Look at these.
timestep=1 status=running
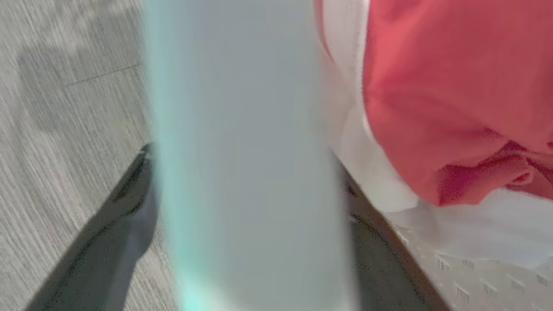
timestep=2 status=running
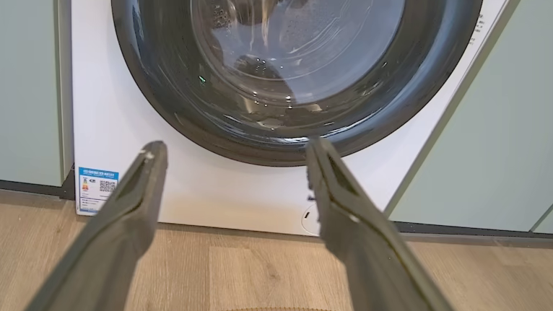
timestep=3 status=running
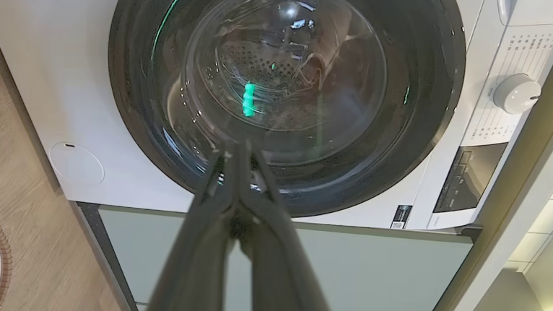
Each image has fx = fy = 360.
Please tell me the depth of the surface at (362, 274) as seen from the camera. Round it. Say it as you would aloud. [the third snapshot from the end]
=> Seven centimetres.
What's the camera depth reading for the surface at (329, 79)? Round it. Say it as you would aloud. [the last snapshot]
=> Fifty-two centimetres.
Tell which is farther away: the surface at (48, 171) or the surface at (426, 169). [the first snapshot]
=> The surface at (48, 171).
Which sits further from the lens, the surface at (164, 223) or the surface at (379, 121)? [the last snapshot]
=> The surface at (164, 223).
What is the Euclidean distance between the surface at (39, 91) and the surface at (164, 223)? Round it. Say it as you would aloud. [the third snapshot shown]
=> Thirty-seven centimetres.
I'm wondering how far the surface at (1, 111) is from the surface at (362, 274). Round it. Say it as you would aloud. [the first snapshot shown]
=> Twenty centimetres.
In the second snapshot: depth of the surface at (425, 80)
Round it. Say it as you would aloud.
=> Fifty-four centimetres.
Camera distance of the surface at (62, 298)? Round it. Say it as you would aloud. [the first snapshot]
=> Six centimetres.
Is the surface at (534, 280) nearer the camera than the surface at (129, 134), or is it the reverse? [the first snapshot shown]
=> The surface at (534, 280).
